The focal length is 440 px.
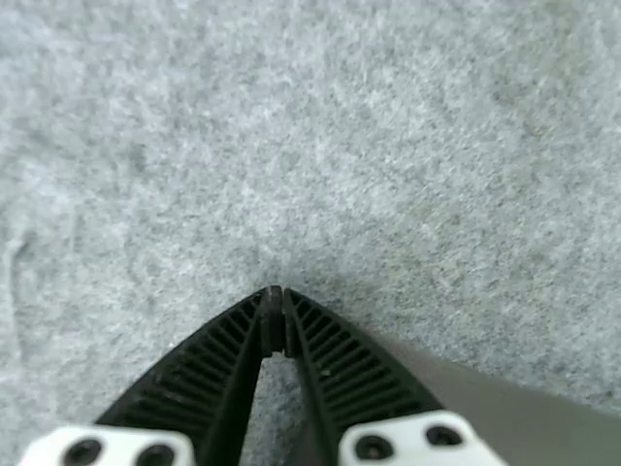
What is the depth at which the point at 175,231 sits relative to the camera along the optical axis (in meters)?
0.112

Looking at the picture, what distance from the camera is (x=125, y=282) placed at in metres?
0.115

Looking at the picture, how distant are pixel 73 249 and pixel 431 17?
105mm

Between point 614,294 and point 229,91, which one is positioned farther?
point 614,294

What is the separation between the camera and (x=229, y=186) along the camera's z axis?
4.35 inches

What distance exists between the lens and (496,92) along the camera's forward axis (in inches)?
4.48

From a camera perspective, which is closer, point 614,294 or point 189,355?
point 189,355

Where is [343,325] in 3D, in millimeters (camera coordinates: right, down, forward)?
(10, 23, 104)

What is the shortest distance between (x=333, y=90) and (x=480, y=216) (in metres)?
0.054

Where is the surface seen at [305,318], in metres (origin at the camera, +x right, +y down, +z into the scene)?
(0.001, 0.023, 0.108)

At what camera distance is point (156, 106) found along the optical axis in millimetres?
103

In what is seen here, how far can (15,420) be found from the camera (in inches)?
4.82

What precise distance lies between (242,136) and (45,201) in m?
0.050

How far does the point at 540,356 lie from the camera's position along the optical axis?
14.1 cm

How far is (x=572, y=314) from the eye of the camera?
138 millimetres

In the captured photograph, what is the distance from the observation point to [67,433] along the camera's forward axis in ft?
0.238

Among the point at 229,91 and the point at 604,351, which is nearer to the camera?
the point at 229,91

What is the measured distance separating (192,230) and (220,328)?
2.6 centimetres

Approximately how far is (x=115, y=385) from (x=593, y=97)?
15.2cm

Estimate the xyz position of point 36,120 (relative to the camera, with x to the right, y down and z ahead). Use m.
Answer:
(-0.061, -0.024, 0.102)

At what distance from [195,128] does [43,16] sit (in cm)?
3.9
